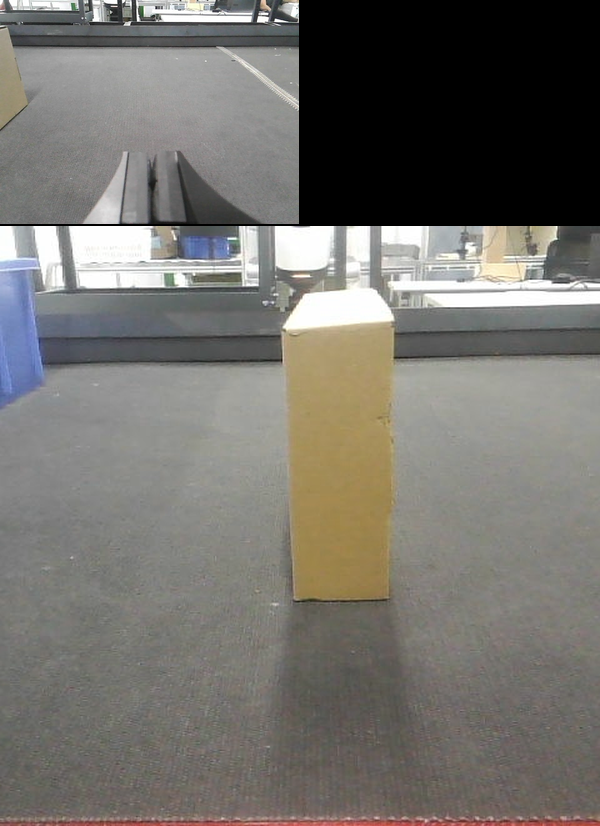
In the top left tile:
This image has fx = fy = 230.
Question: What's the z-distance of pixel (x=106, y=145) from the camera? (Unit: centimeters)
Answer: Around 34.9 cm.

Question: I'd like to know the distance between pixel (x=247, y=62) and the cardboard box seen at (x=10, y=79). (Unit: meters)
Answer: Somewhere around 0.673 m.

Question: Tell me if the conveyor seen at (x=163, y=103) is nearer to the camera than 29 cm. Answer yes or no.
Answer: no

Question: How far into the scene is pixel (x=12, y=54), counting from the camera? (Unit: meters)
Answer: The depth is 0.427 m.

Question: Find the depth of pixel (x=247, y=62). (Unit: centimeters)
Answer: It's 76.5 cm away.

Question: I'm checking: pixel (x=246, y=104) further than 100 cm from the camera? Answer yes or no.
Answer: no

